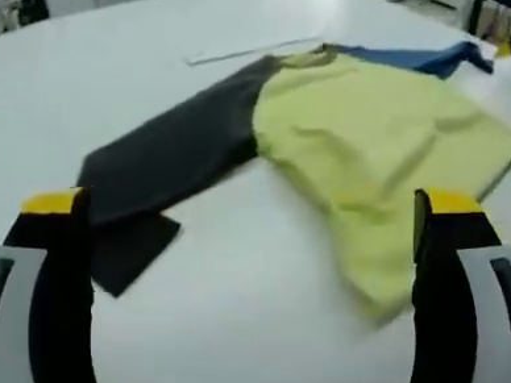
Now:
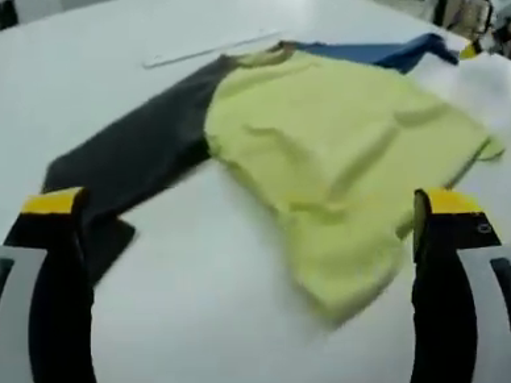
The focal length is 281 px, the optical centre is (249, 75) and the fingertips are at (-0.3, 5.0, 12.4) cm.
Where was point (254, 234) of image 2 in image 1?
[302, 233]
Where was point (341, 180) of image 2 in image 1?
[390, 181]
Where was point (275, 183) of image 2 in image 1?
[326, 183]
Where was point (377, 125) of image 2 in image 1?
[419, 130]
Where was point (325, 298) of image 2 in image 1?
[377, 296]
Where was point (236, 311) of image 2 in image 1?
[283, 309]
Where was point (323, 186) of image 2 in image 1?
[374, 186]
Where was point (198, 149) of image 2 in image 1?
[247, 147]
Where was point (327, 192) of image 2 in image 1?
[379, 192]
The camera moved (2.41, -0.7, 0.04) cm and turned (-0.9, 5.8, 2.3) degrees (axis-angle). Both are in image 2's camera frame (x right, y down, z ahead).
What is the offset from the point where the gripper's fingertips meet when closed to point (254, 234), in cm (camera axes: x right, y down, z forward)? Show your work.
In image 1: (302, 233)
Lens distortion: too large to triangulate
Depth ≈ 20.2 cm
Right of the camera ≈ 0.4 cm
Down from the camera ≈ 13.0 cm
Offset = (right, down, depth) - fingertips = (0.4, 13.0, 20.2) - (-0.3, 5.0, 12.4) = (0.7, 8.0, 7.8) cm
Between the fingers? no
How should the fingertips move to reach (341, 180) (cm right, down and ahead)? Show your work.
In image 1: (390, 181)
Lens distortion: too large to triangulate
Depth ≈ 23.2 cm
Right of the camera ≈ 8.3 cm
Down from the camera ≈ 9.6 cm
Offset = (right, down, depth) - fingertips = (8.3, 9.6, 23.2) - (-0.3, 5.0, 12.4) = (8.6, 4.6, 10.8) cm
Between the fingers? no
